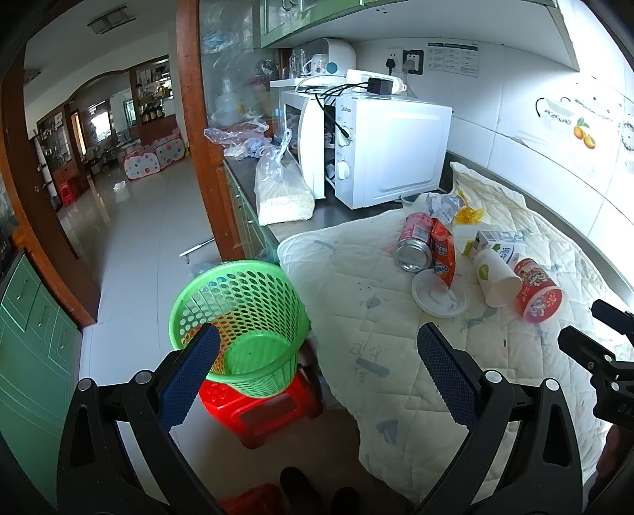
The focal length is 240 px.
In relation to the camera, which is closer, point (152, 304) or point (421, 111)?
point (421, 111)

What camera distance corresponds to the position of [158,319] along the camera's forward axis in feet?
3.87

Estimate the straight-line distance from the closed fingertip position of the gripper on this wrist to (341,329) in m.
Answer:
0.20

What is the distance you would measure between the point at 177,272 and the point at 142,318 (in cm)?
41.6

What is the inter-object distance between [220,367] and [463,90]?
0.97 m

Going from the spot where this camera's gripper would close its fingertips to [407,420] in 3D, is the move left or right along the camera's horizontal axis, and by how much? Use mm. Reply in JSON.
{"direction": "right", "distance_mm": 99}

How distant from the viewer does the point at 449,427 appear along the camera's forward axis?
0.20m

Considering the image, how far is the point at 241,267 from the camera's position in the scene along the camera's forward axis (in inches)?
20.04

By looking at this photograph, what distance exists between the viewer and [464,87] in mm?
449

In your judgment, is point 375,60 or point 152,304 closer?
point 375,60

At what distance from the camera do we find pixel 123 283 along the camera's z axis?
1377 mm

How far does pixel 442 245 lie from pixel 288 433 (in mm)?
916

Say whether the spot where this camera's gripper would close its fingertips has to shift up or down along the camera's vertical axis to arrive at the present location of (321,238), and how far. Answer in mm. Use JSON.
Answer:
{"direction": "up", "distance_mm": 67}

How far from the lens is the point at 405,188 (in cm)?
55.0

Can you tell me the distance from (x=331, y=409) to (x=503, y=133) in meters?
1.12

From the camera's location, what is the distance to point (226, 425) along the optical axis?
58.6cm

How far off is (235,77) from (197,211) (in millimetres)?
1466

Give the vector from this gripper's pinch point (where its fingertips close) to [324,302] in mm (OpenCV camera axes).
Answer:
(8, 32, 219)

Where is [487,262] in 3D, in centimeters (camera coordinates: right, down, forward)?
(27.3, 1.0, 32.9)

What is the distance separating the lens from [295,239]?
44.4cm

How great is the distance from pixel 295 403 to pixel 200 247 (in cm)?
134.8

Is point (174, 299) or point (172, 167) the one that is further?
point (172, 167)

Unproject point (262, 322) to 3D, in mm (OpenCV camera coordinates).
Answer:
(-150, 174, 615)

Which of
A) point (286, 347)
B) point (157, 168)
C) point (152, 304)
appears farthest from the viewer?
point (157, 168)

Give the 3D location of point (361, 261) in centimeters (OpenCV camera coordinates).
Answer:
(7.2, 1.0, 40.8)

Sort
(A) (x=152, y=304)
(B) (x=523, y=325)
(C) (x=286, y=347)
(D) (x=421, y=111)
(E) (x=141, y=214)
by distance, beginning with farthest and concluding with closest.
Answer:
(E) (x=141, y=214) → (A) (x=152, y=304) → (C) (x=286, y=347) → (D) (x=421, y=111) → (B) (x=523, y=325)

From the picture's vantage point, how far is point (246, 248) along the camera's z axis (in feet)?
4.10
